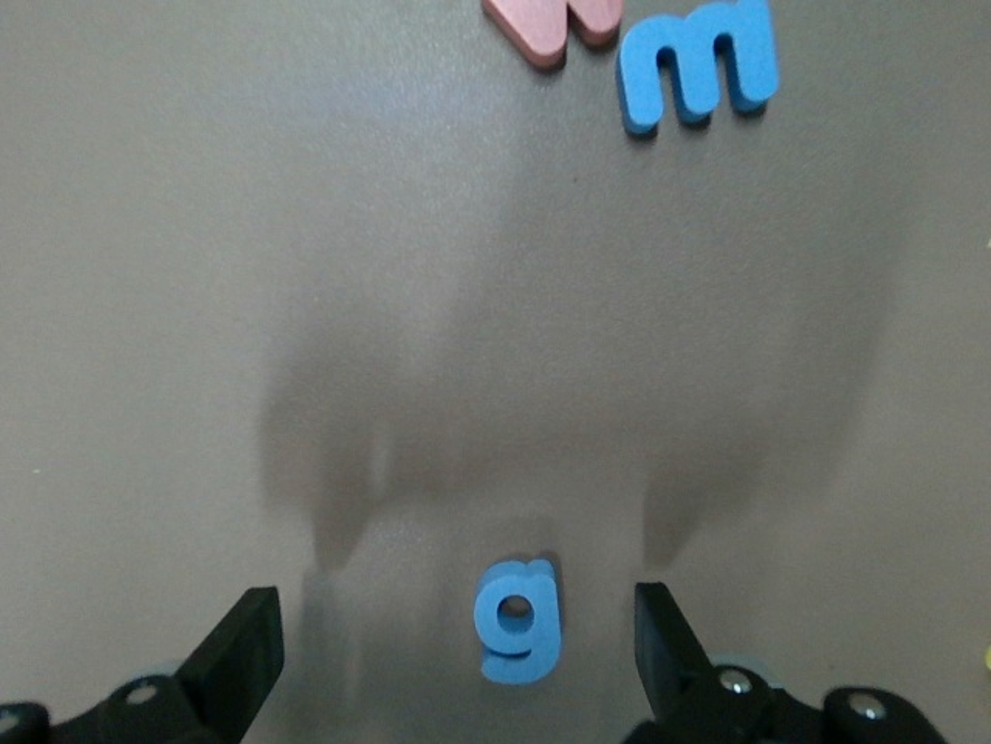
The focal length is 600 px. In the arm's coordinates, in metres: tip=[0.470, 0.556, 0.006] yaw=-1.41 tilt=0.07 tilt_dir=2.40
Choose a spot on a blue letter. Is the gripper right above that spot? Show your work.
Blue letter: pixel (658, 39)
Where the gripper would land: (462, 578)
Error right in the picture: about 0.050 m
Error up in the picture: about 0.141 m
Picture right, in the arm's axes = (cos(yaw), sin(yaw)) = (cos(-1.41), sin(-1.41)) = (0.160, -0.987)
Picture up, in the arm's axes = (-sin(yaw), cos(yaw)) = (0.987, 0.160)
Move = error right * picture right + error up * picture up = 0.050 * (0.160, -0.987) + 0.141 * (0.987, 0.160) = (0.147, -0.027) m
Goal = tip + move = (0.470, 0.556) + (0.147, -0.027) = (0.617, 0.529) m
Length of the move = sqrt(0.147^2 + (-0.027)^2) = 0.149 m
Lined up (within 0.02 m)? 0.149 >= 0.02, so no
